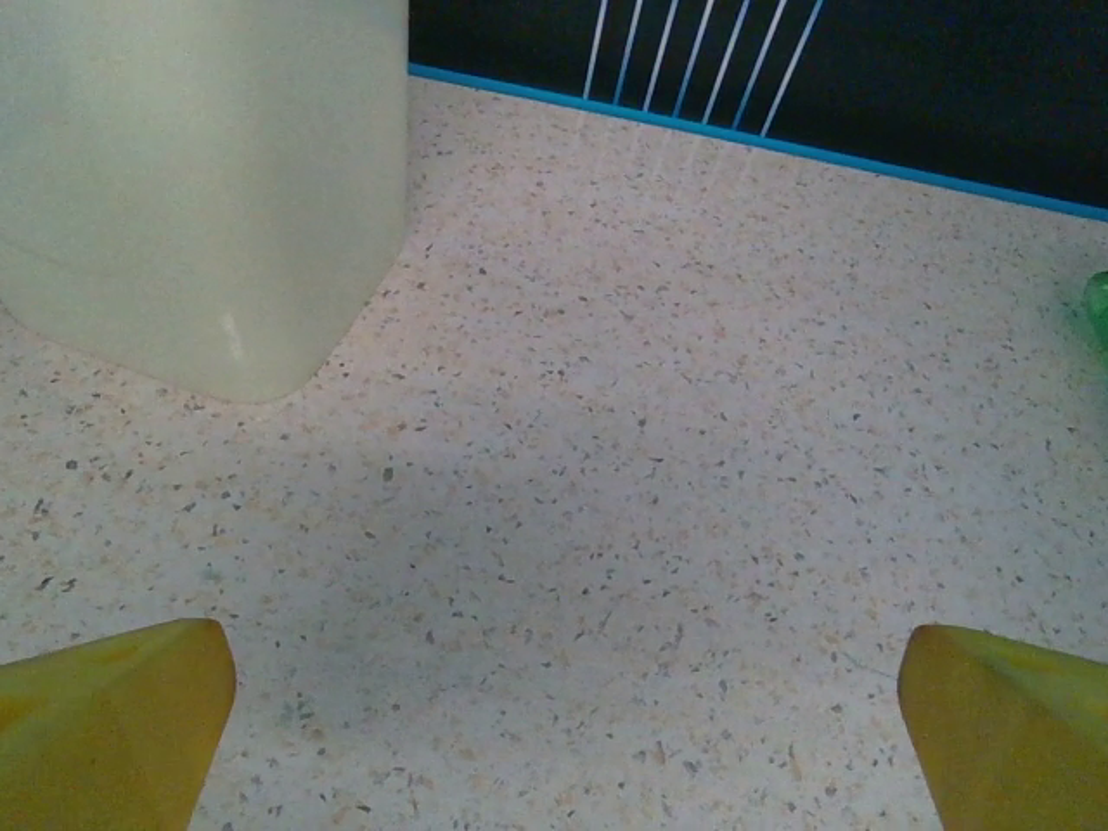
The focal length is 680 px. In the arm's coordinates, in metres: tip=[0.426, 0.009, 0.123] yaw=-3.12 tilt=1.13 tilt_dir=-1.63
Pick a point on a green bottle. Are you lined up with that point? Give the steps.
Green bottle: at (1098, 284)
Going straight down, the gripper lands at: (491, 785)
Offset right in the image ~ 0.266 m
Offset up in the image ~ 0.212 m
Image right, in the arm's axes = (cos(yaw), sin(yaw)) = (cos(-3.12), sin(-3.12)) = (-1.000, -0.022)
Image up, in the arm's axes = (-sin(yaw), cos(yaw)) = (0.022, -1.000)
Move = offset right * image right + offset up * image up = 0.266 * (-1.000, -0.022) + 0.212 * (0.022, -1.000) = (-0.261, -0.218) m
Target = tip + move = (0.426, 0.009) + (-0.261, -0.218) = (0.165, -0.209) m
Distance to move = sqrt((-0.261)**2 + (-0.218)**2) = 0.340 m
Lined up (within 0.02 m)? 0.340 >= 0.02, so no
